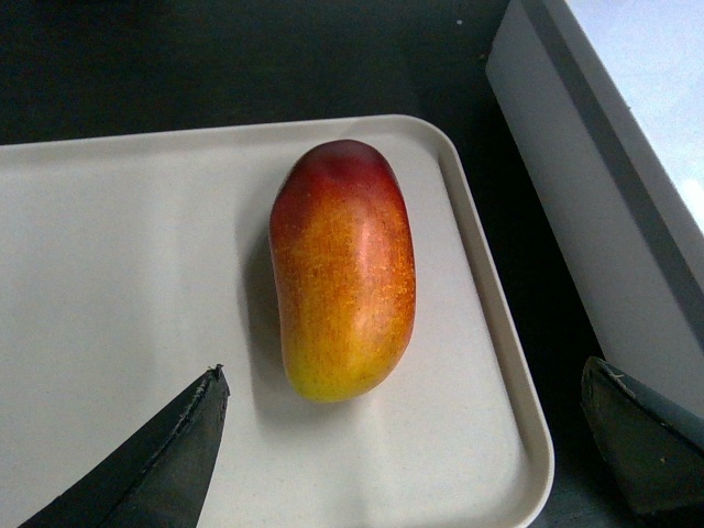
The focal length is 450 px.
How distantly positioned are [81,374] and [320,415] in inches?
4.20

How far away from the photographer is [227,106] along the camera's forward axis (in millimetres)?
270

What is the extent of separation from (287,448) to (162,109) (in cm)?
21.3

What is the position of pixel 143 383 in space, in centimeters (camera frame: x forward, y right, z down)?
(19.1, -9.6, 4.8)

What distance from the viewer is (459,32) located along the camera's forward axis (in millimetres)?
314

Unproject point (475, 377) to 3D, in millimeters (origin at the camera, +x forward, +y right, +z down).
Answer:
(198, 50, 47)

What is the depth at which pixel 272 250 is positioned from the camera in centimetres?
17.4

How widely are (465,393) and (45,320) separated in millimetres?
195

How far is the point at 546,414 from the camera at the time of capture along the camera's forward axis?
0.193m

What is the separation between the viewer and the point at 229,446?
0.593ft

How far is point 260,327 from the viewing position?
0.669 feet

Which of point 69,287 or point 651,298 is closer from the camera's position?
point 651,298

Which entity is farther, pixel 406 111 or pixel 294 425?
pixel 406 111

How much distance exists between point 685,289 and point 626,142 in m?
0.054

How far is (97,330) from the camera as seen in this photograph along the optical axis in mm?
201

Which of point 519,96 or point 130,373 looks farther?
point 519,96

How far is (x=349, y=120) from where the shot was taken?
0.255 m
